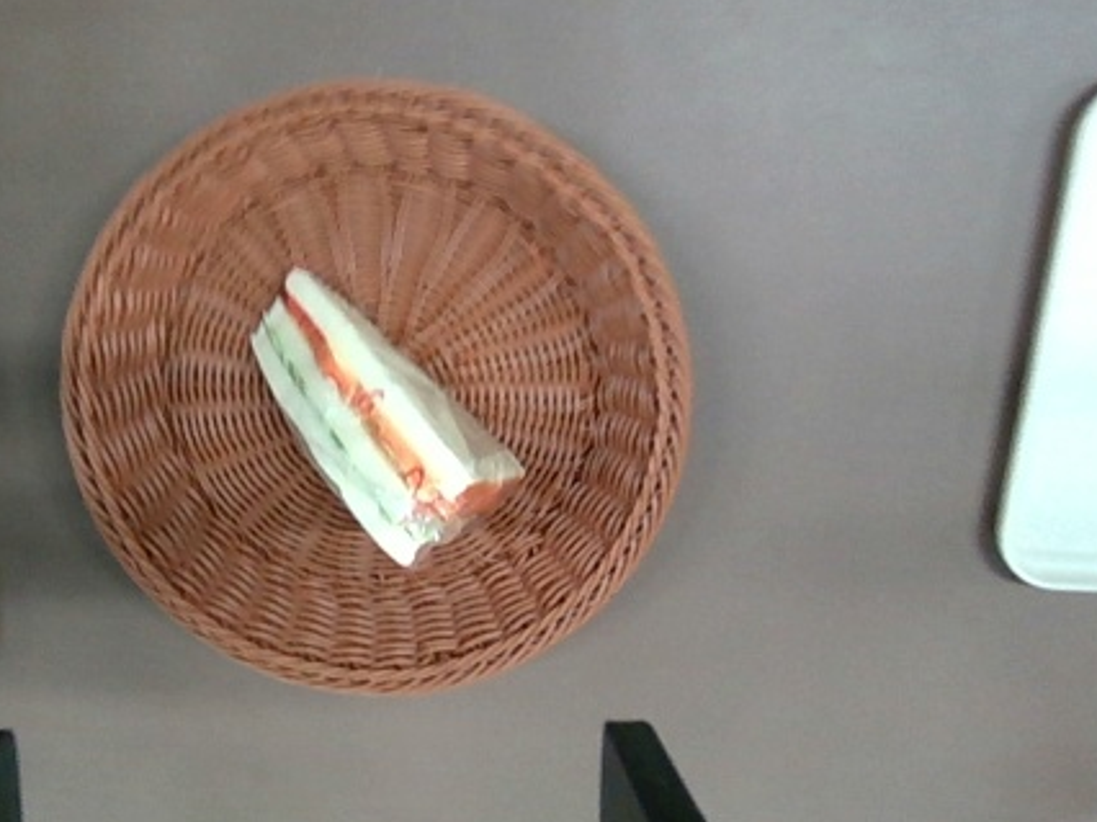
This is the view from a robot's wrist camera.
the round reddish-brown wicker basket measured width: 29.0 cm.
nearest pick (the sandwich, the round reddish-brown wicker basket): The sandwich.
